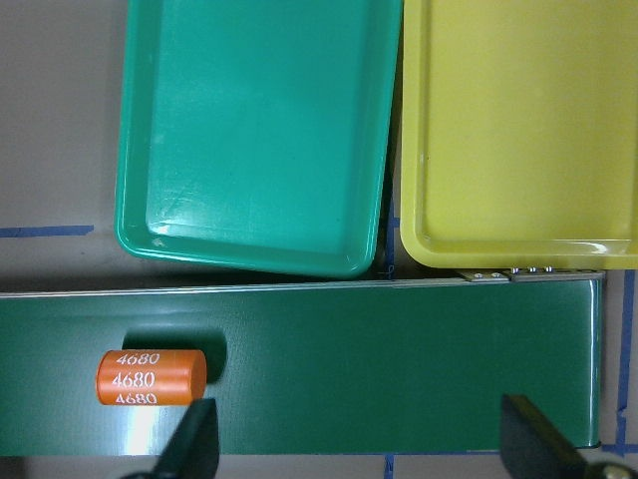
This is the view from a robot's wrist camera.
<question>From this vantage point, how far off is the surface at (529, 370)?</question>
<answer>39.8 centimetres</answer>
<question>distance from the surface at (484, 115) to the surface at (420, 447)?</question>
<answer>31.3 centimetres</answer>
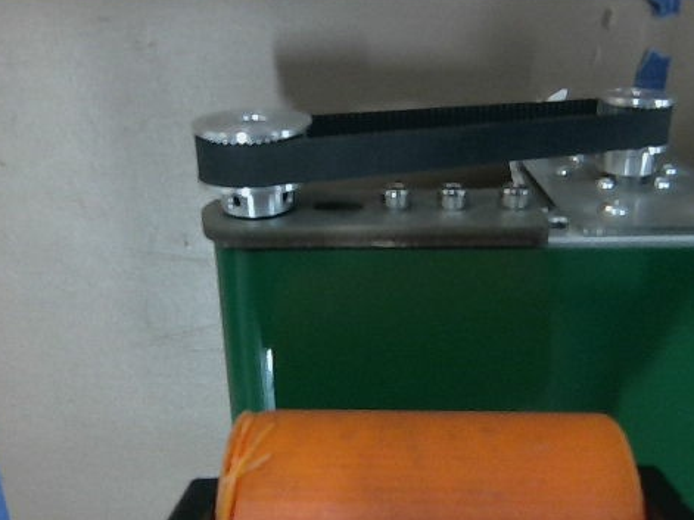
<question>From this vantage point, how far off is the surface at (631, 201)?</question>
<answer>17.2 centimetres</answer>
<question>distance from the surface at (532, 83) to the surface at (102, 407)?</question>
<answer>19.7 centimetres</answer>
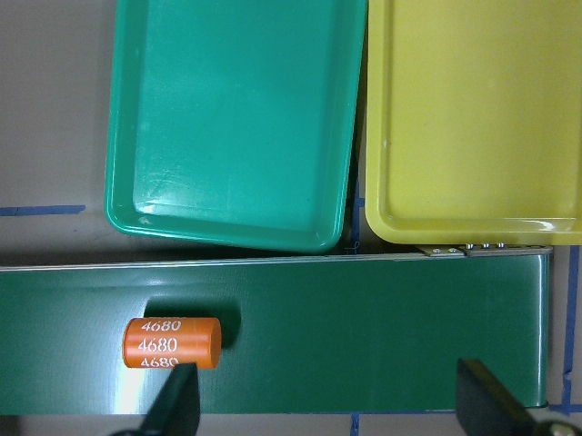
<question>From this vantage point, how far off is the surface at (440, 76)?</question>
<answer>44.3 centimetres</answer>
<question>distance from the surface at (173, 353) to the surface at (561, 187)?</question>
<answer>42.9 centimetres</answer>
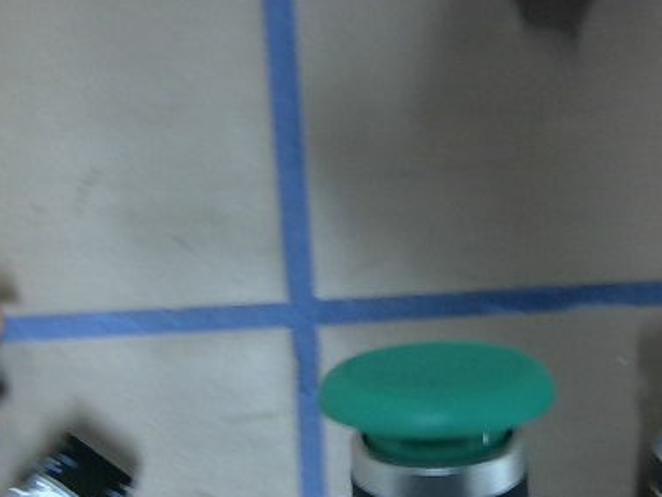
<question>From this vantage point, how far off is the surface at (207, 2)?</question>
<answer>26.1 centimetres</answer>
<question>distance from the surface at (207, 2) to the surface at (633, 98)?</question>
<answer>14.4 centimetres</answer>
